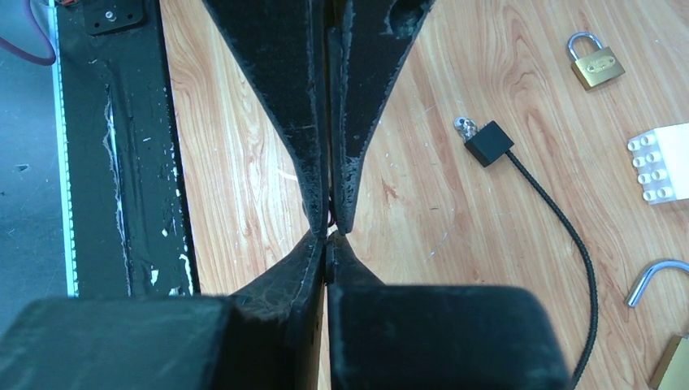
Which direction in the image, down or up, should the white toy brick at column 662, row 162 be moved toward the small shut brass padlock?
Up.

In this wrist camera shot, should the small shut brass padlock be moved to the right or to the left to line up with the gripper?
Left.

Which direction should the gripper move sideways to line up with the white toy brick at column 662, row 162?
Right.

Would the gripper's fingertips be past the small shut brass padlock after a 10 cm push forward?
Nope.

